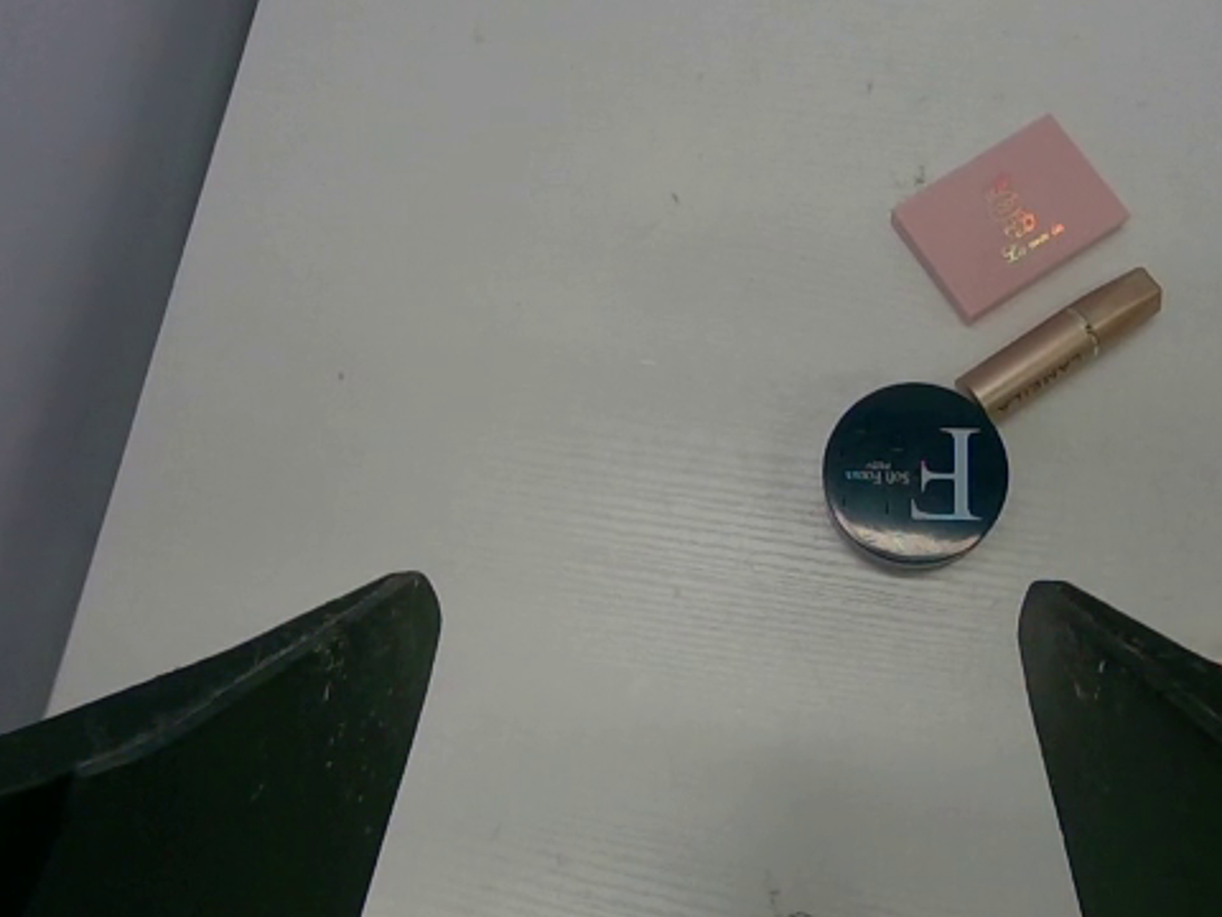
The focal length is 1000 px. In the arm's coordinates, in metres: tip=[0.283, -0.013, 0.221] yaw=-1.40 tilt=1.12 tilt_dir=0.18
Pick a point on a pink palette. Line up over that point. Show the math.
Pink palette: pixel (1011, 217)
Where the gripper would land: (768, 669)
Offset right in the picture ≈ 0.092 m
Offset up in the picture ≈ 0.166 m
Picture right, in the arm's axes = (cos(yaw), sin(yaw)) = (cos(-1.40), sin(-1.40)) = (0.170, -0.985)
Picture up, in the arm's axes = (-sin(yaw), cos(yaw)) = (0.985, 0.170)
Move = offset right × picture right + offset up × picture up = 0.092 × (0.170, -0.985) + 0.166 × (0.985, 0.170) = (0.179, -0.062) m
Target = tip + move = (0.283, -0.013) + (0.179, -0.062) = (0.462, -0.075) m
Length of the move = √(0.179² + (-0.062)²) = 0.189 m
Lined up before moving (within 0.02 m)? 0.189 ≥ 0.02, so no
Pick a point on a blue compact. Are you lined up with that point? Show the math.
Blue compact: pixel (915, 477)
Where the gripper would land: (768, 669)
Offset right in the picture ≈ 0.050 m
Offset up in the picture ≈ 0.062 m
Picture right, in the arm's axes = (cos(yaw), sin(yaw)) = (cos(-1.40), sin(-1.40)) = (0.170, -0.985)
Picture up, in the arm's axes = (-sin(yaw), cos(yaw)) = (0.985, 0.170)
Move = offset right × picture right + offset up × picture up = 0.050 × (0.170, -0.985) + 0.062 × (0.985, 0.170) = (0.070, -0.039) m
Target = tip + move = (0.283, -0.013) + (0.070, -0.039) = (0.353, -0.052) m
Length of the move = √(0.070² + (-0.039)²) = 0.080 m
Lined up (within 0.02 m)? 0.080 ≥ 0.02, so no
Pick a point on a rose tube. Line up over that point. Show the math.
Rose tube: pixel (1057, 340)
Where the gripper would land: (768, 669)
Offset right in the picture ≈ 0.103 m
Offset up in the picture ≈ 0.113 m
Picture right, in the arm's axes = (cos(yaw), sin(yaw)) = (cos(-1.40), sin(-1.40)) = (0.170, -0.985)
Picture up, in the arm's axes = (-sin(yaw), cos(yaw)) = (0.985, 0.170)
Move = offset right × picture right + offset up × picture up = 0.103 × (0.170, -0.985) + 0.113 × (0.985, 0.170) = (0.129, -0.082) m
Target = tip + move = (0.283, -0.013) + (0.129, -0.082) = (0.412, -0.095) m
Length of the move = √(0.129² + (-0.082)²) = 0.153 m
Lined up before moving (within 0.02 m)? 0.153 ≥ 0.02, so no
